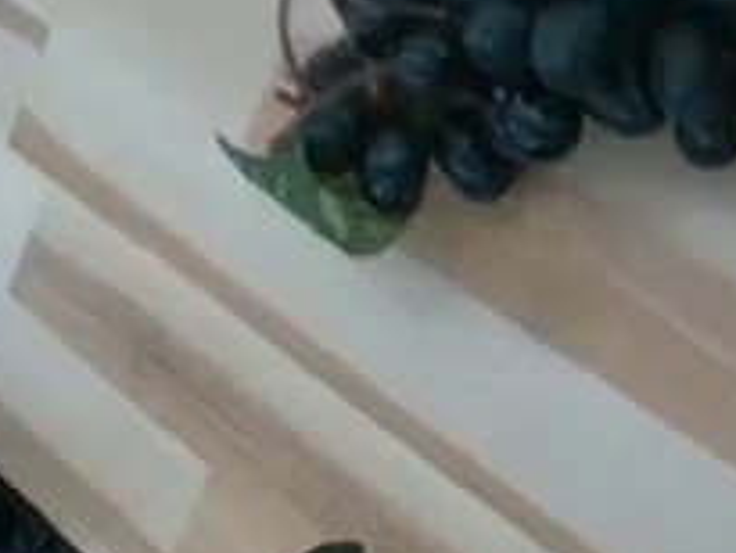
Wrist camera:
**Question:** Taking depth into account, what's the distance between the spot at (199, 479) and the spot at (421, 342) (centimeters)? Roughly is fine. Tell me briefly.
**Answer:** It comes to 9 cm.

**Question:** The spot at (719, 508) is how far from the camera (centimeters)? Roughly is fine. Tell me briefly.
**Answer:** Looks like 26 cm.

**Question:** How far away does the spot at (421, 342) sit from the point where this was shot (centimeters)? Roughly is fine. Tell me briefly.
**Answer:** That's 32 cm.

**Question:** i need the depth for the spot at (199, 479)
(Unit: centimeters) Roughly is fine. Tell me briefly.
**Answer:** It's about 37 cm away.

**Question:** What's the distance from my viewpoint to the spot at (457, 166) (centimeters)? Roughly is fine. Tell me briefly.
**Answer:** 29 cm.

